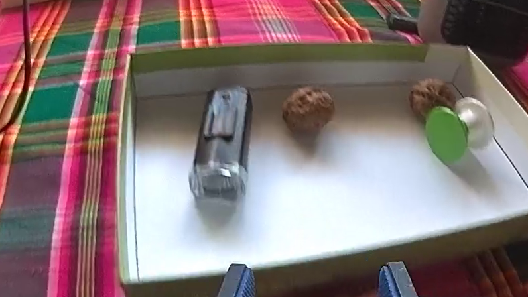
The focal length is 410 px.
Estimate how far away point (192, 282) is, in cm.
13.8
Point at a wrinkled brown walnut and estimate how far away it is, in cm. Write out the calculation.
Location: (309, 107)
Edge pixels: (282, 110), (334, 110)
Apparent span = 334 − 282 = 52 px
Real span ≈ 3.0 cm
Distance = focal length × real span ÷ apparent span = 410 × 3.0 ÷ 52 = 23.7 cm
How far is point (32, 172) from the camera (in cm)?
19.0
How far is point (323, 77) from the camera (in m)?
0.27
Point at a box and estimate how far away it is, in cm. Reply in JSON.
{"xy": [353, 199], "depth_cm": 21.5}
